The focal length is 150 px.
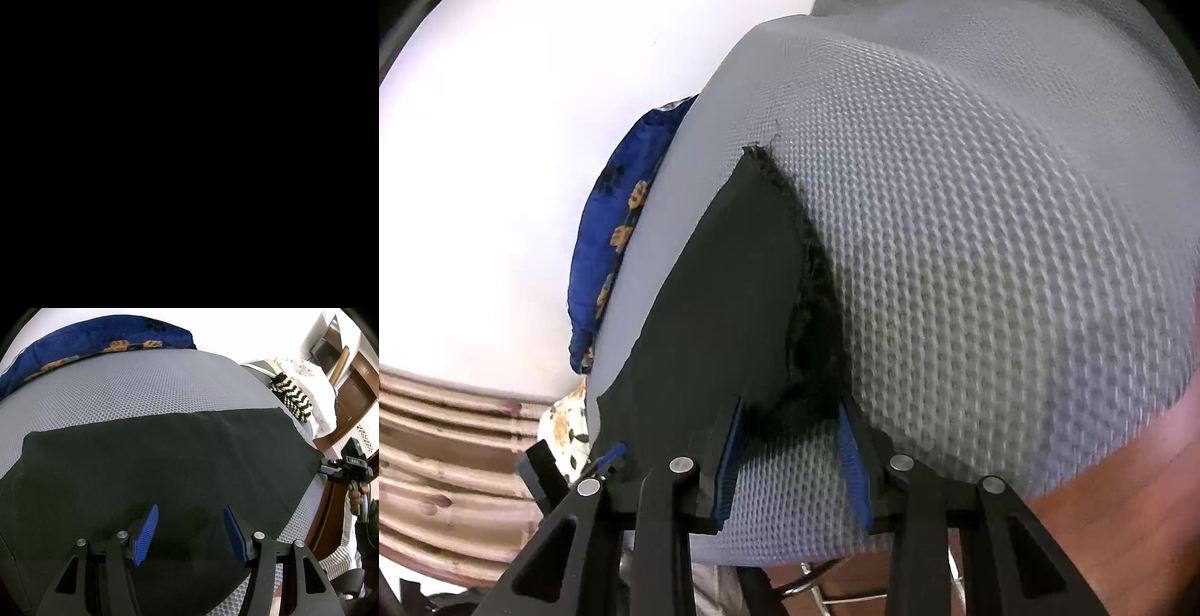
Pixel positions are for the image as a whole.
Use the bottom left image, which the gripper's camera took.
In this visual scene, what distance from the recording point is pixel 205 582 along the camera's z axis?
0.098m

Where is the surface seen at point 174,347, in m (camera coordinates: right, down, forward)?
(-0.049, -0.374, 0.338)

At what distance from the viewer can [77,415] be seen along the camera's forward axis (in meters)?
0.144

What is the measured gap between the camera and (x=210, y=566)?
106 mm

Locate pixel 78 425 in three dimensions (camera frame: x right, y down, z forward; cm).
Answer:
(-13.5, -5.1, 13.2)

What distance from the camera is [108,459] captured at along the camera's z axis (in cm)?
12.4

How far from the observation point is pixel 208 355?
394mm

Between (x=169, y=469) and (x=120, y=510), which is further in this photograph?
(x=169, y=469)

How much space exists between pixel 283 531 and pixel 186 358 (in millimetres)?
441

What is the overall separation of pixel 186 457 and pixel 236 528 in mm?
90

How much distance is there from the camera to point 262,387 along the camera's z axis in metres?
0.387

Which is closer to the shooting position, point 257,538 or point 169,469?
point 257,538

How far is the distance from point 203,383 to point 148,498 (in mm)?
251

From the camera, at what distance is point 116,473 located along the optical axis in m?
0.121

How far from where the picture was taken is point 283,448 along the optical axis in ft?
0.743

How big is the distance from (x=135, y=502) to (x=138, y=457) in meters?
0.044

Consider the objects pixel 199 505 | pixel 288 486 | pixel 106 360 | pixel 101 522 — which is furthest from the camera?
pixel 106 360

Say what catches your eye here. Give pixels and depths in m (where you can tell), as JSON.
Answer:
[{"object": "blue paw-print pillow", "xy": [94, 338]}, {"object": "grey mesh mattress", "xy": [142, 386]}, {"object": "black-and-cream striped knit", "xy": [291, 398], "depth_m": 0.498}]
